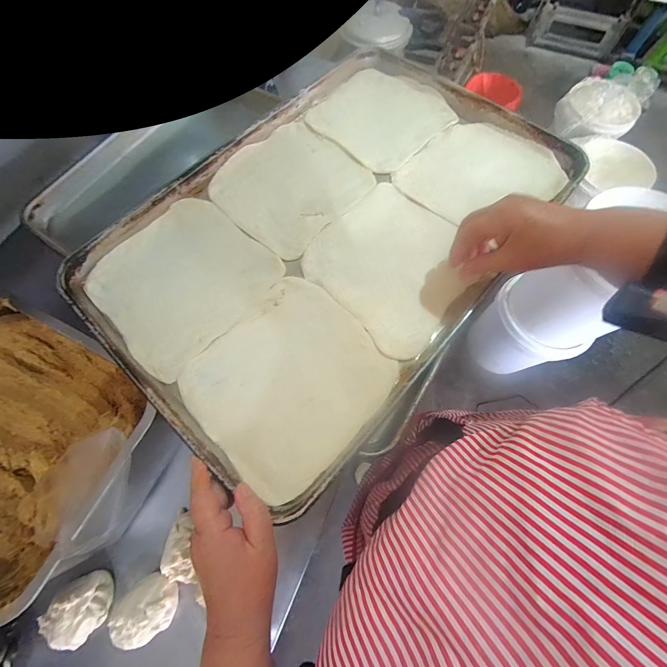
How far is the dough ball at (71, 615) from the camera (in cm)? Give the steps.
Opposite edges: (112, 575), (46, 643)
Real size: about 11.7 cm
Size in the image = sqrt((112 - 46)^2 + (643 - 575)^2) = 95 px
Focal length: about 300 px
Depth = focal length * real size / size in the image = 300 * 11.7 / 95 = 36.9 cm
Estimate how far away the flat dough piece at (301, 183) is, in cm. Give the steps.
Opposite edges: (332, 141), (246, 233)
Real size: about 17.8 cm
Size in the image = sqrt((332 - 246)^2 + (233 - 141)^2) = 126 px
Depth = focal length * real size / size in the image = 300 * 17.8 / 126 = 42.4 cm
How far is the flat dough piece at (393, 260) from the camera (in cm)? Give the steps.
Opposite edges: (322, 229), (434, 338)
Real size: about 19.6 cm
Size in the image = sqrt((434 - 322)^2 + (338 - 229)^2) = 156 px
Depth = focal length * real size / size in the image = 300 * 19.6 / 156 = 37.7 cm
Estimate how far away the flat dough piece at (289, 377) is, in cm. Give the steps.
Opposite edges: (221, 450), (357, 321)
Real size: about 20.4 cm
Size in the image = sqrt((357 - 221)^2 + (450 - 321)^2) = 187 px
Depth = focal length * real size / size in the image = 300 * 20.4 / 187 = 32.7 cm
